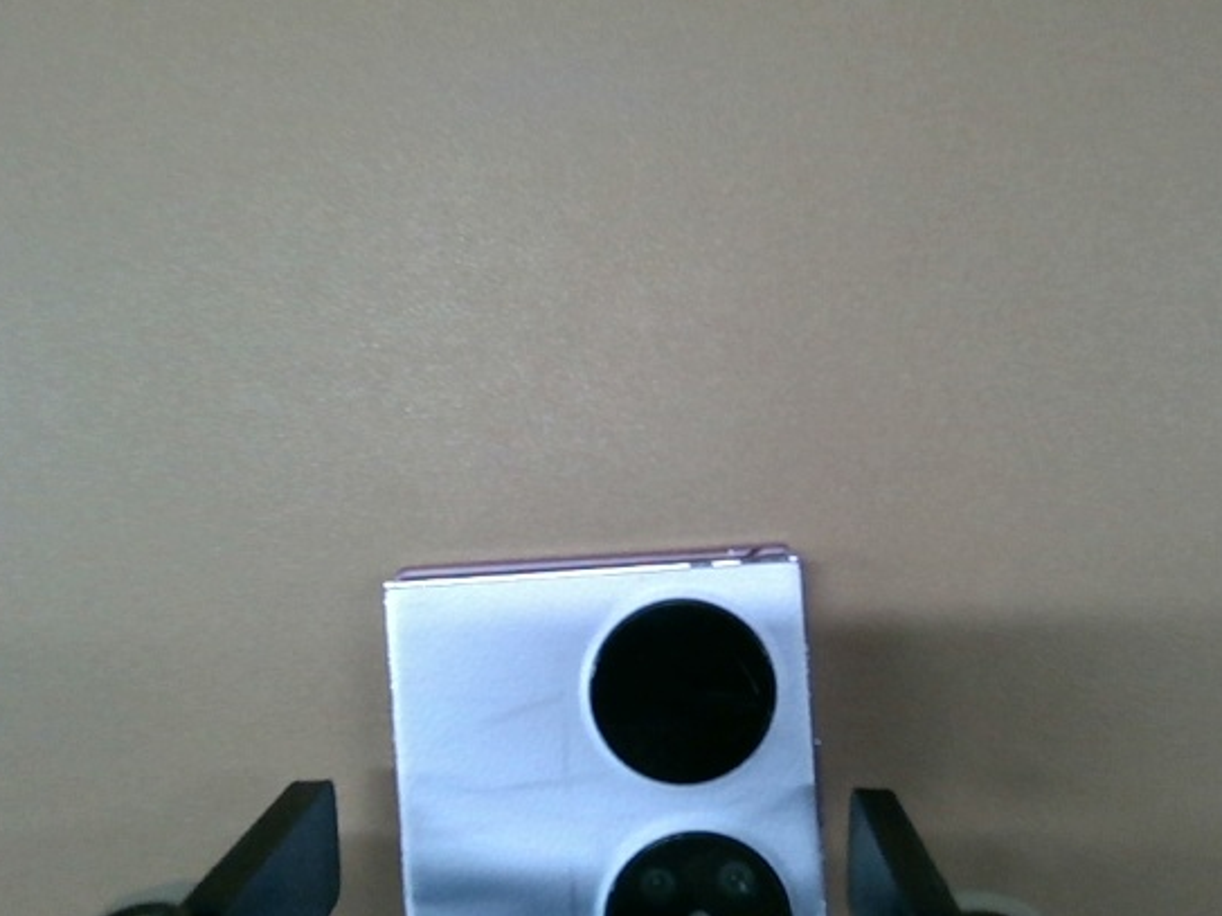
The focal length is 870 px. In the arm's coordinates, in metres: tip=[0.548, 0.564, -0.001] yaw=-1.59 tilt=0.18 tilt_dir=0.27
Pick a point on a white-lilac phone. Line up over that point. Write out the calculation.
White-lilac phone: at (601, 793)
Where the gripper would land: (601, 808)
Gap right in the picture ≈ 0.003 m
Gap up in the picture ≈ 0.009 m
Picture right, in the arm's axes = (cos(yaw), sin(yaw)) = (cos(-1.59), sin(-1.59)) = (-0.019, -1.000)
Picture up, in the arm's axes = (-sin(yaw), cos(yaw)) = (1.000, -0.019)
Move = gap right · picture right + gap up · picture up = 0.003 · (-0.019, -1.000) + 0.009 · (1.000, -0.019) = (0.009, -0.003) m
New position = tip + move = (0.548, 0.564) + (0.009, -0.003) = (0.557, 0.561) m
Distance to move = √(0.009² + (-0.003)²) = 0.009 m
Lined up to begin with (within 0.02 m)? 0.009 < 0.02, so yes
